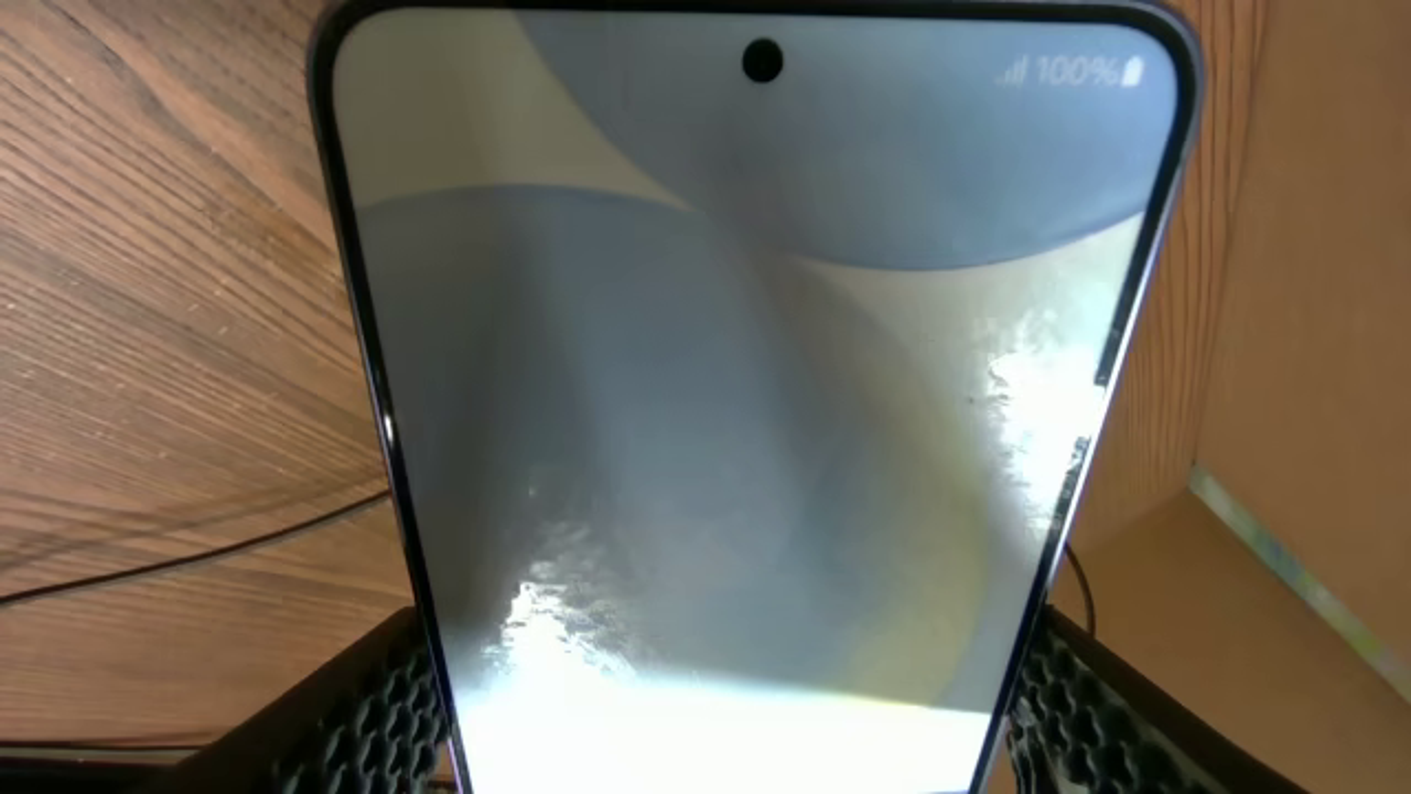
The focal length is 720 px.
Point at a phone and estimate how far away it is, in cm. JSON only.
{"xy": [746, 232], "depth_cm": 6.5}
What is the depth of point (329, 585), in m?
0.379
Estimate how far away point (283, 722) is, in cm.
6.3
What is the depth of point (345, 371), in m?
0.289
